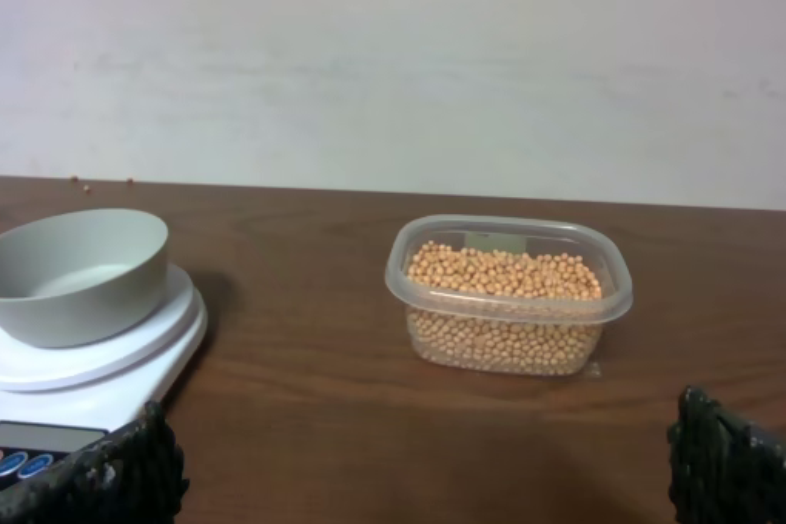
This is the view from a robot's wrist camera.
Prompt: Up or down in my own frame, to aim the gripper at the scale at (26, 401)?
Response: down

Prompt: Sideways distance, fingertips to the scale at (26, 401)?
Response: left by 9 in

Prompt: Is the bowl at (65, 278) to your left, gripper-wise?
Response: yes

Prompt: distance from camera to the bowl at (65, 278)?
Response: 14 in

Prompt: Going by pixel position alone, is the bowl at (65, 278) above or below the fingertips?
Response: above

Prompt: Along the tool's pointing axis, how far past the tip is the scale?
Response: 6 in

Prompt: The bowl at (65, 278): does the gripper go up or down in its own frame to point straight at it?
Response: down

